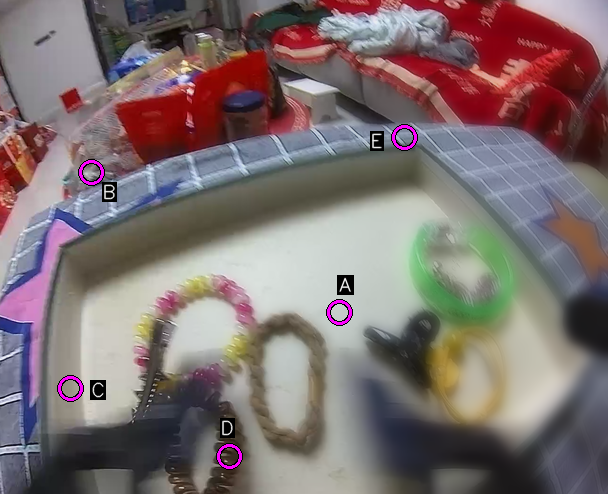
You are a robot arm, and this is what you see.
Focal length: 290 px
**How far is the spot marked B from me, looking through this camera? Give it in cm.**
51.0

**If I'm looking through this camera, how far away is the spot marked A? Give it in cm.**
15.4

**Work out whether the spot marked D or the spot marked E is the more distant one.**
spot marked E

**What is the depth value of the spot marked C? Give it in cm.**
10.9

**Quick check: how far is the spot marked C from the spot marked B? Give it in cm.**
58.4

